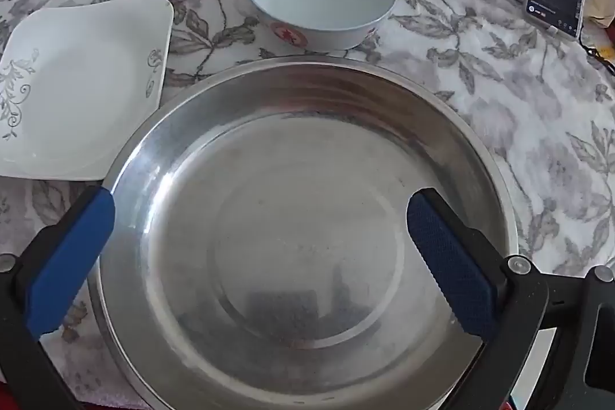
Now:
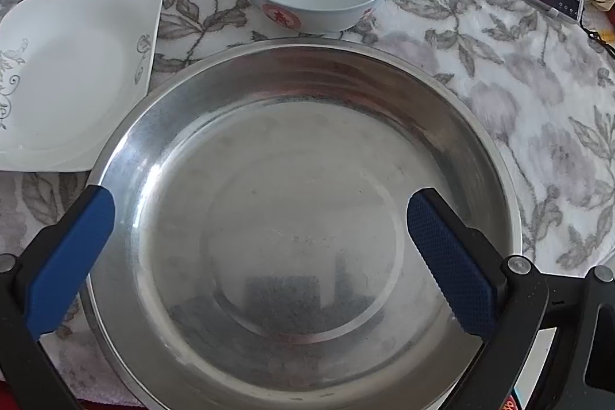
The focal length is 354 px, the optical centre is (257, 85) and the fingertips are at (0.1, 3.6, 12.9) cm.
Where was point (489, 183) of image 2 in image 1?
[486, 194]
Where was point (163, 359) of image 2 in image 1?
[169, 362]
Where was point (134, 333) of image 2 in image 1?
[141, 336]
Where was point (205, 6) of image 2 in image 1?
[214, 22]
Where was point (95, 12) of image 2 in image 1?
[106, 26]
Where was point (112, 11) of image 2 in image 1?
[123, 25]
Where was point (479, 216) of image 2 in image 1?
[477, 226]
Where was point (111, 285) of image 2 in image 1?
[120, 289]
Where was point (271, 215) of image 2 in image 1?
[276, 225]
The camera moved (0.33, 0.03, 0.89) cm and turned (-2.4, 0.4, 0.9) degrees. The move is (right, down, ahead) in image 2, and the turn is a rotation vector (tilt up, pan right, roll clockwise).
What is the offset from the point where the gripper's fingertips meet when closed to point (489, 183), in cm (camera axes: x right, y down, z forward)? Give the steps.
Match in image 1: (486, 194)
Lens distortion: too large to triangulate
Depth by eye ≈ 16.1 cm
Right of the camera ≈ 12.9 cm
Down from the camera ≈ 5.4 cm
From the fingertips = (right, down, depth) − fingertips = (12.9, 5.4, 16.1) − (0.1, 3.6, 12.9) = (12.8, 1.8, 3.2) cm
Between the fingers? no
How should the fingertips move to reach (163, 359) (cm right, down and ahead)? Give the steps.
Match in image 1: (169, 362)
Lens distortion: too large to triangulate
Depth by eye ≈ 13.7 cm
Right of the camera ≈ -4.9 cm
Down from the camera ≈ 14.1 cm
From the fingertips = (right, down, depth) − fingertips = (-4.9, 14.1, 13.7) − (0.1, 3.6, 12.9) = (-5.0, 10.5, 0.8) cm
Between the fingers? no
